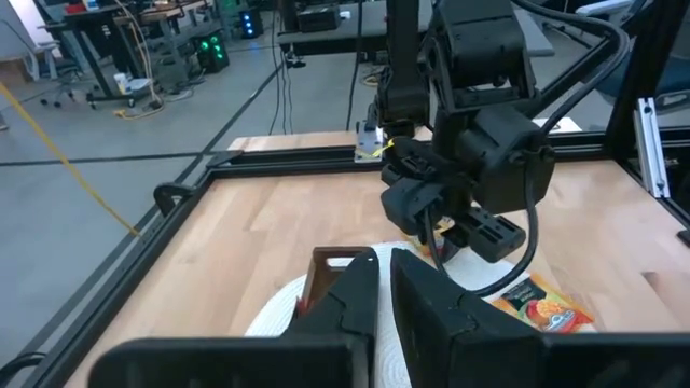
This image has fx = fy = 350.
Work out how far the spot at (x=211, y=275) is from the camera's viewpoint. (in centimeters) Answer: 47.1 centimeters
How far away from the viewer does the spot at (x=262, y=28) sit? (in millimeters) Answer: 5435 millimeters
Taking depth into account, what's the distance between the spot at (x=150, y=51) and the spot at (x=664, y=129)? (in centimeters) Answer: 501.2 centimeters
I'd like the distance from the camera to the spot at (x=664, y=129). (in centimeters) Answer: 59.6 centimeters
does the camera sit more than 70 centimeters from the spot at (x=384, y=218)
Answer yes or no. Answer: no
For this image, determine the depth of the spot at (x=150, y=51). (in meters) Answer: 4.259 meters
